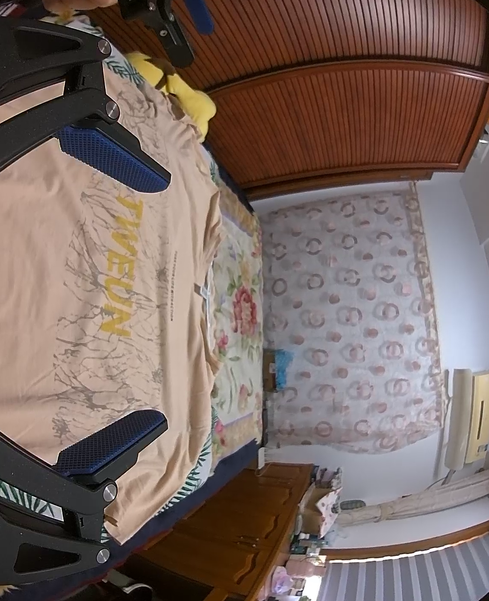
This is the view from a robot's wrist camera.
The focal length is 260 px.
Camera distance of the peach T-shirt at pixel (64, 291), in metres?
Roughly 0.21 m.
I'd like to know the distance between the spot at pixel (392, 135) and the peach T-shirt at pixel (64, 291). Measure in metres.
Roughly 1.39 m.
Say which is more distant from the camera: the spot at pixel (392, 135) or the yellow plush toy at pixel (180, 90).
The spot at pixel (392, 135).
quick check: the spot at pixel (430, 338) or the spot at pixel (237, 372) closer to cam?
The spot at pixel (237, 372).
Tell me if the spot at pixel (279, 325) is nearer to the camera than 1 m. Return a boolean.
False
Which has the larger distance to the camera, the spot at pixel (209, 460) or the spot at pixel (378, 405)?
The spot at pixel (378, 405).
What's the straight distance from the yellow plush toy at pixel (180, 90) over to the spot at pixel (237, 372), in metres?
Roughly 1.17 m.
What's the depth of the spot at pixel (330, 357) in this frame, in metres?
Roughly 2.05 m.
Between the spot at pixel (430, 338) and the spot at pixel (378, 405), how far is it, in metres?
Roughly 0.69 m.
